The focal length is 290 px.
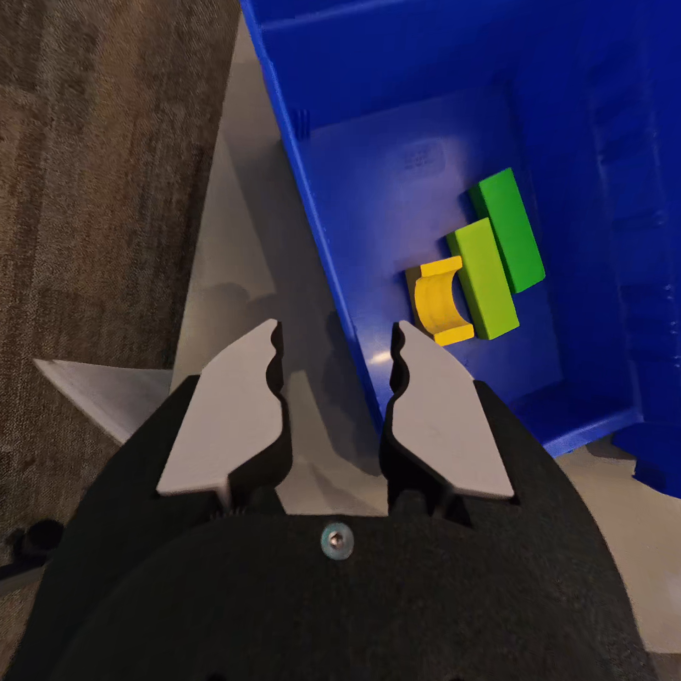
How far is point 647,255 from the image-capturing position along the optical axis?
18.0cm

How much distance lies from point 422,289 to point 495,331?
0.234ft

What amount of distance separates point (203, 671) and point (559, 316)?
1.000 ft

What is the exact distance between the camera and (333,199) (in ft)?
0.697

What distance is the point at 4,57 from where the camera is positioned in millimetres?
738

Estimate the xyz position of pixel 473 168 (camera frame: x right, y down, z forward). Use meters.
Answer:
(0.105, -0.136, 0.226)

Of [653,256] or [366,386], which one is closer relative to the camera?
[366,386]

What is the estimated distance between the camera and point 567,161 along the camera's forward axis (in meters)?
0.203

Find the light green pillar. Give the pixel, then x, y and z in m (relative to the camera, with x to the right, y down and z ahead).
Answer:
(482, 280), at (0.110, -0.046, 0.221)

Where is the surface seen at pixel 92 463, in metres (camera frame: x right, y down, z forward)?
(-0.776, 0.383, 0.892)

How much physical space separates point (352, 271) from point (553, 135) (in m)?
0.173

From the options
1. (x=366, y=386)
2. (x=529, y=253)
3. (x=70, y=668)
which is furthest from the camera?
(x=529, y=253)

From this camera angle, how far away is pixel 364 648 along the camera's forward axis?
0.039 meters

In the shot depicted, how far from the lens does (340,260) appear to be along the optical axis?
0.218m

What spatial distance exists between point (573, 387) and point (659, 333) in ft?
0.275

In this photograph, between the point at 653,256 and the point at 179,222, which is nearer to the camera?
the point at 653,256

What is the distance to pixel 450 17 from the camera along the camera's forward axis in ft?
0.489

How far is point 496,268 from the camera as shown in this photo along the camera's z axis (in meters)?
0.221
